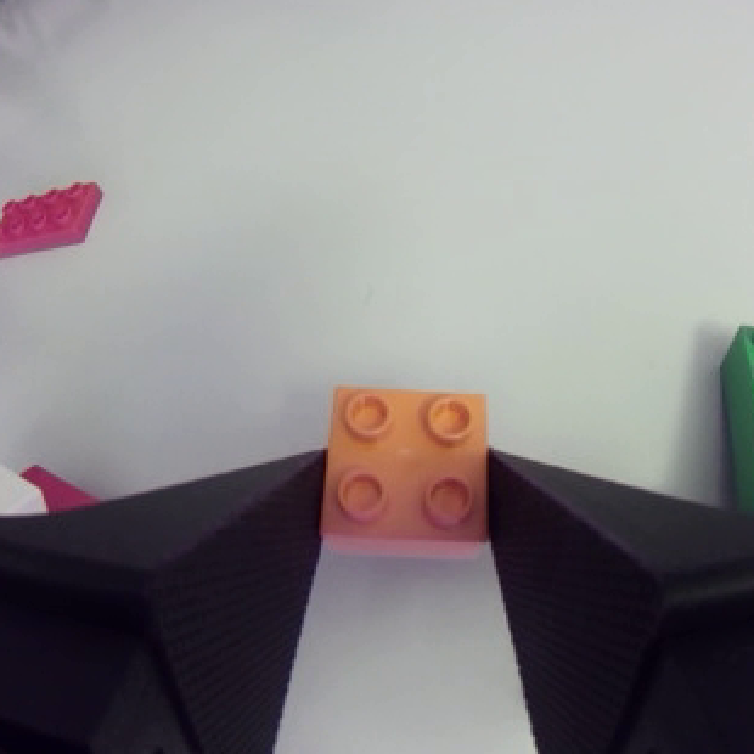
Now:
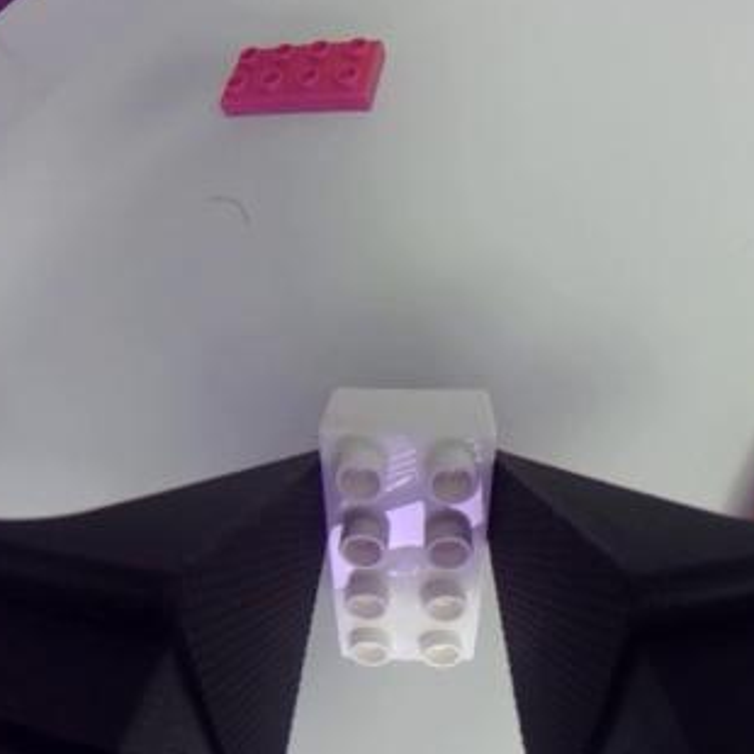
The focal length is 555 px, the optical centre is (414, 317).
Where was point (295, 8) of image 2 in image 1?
[55, 162]
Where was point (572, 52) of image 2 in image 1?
[242, 162]
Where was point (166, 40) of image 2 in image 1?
out of view
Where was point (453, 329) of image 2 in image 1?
[112, 408]
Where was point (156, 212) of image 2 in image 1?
out of view
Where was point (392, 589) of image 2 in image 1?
hidden
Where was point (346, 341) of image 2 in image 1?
[45, 426]
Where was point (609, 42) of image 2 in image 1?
[275, 145]
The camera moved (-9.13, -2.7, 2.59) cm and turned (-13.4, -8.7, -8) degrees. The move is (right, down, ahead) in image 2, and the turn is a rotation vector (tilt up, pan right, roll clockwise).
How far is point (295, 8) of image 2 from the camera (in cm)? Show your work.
Same point in image 1: (55, 162)
Lens distortion: too large to triangulate
Depth by eye ≈ 23.1 cm
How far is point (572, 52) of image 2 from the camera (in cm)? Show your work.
Same point in image 1: (242, 162)
Lens distortion: too large to triangulate
Depth by eye ≈ 19.4 cm
